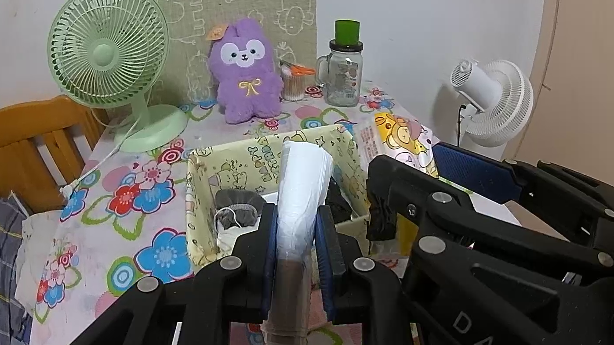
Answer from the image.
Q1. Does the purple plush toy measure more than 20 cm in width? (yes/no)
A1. No

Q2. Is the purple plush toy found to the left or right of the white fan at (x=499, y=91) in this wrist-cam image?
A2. Left

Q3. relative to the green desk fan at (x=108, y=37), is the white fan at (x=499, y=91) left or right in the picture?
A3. Right

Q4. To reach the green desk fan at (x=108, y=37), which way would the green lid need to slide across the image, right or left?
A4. Left

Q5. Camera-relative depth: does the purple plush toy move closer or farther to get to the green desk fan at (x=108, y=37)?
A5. Closer

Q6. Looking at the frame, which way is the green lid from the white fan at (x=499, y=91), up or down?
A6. Up

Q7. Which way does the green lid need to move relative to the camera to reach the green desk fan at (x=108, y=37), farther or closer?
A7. Closer

